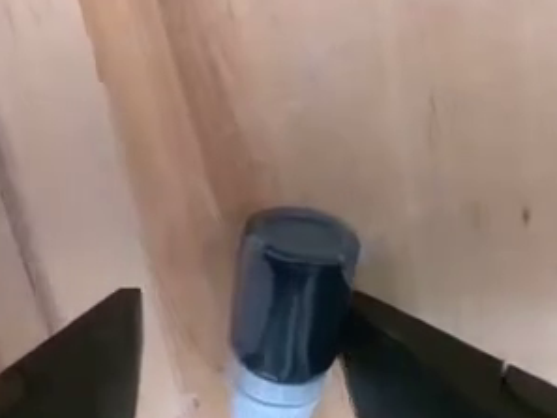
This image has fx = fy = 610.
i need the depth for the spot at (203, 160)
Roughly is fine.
103 millimeters

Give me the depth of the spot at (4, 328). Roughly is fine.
125 millimeters

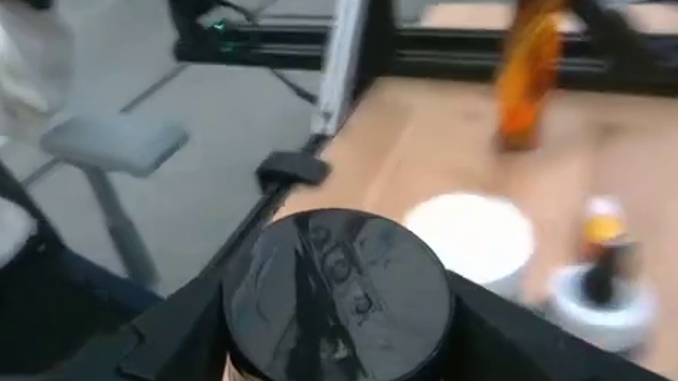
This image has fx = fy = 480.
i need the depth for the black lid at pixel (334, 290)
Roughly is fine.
87 millimeters

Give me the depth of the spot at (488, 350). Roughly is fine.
80 millimeters

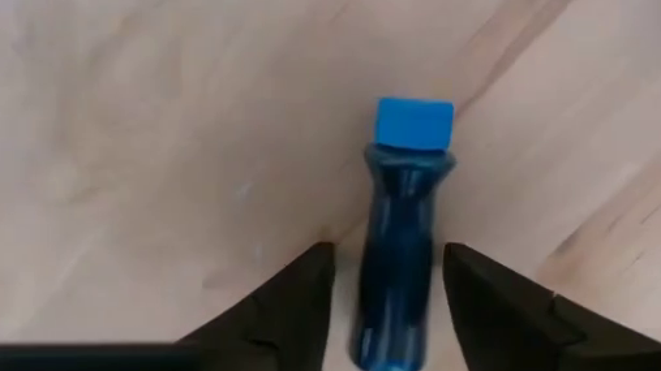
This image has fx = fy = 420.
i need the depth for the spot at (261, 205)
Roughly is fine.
101 millimeters

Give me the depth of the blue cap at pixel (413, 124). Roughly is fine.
79 millimeters

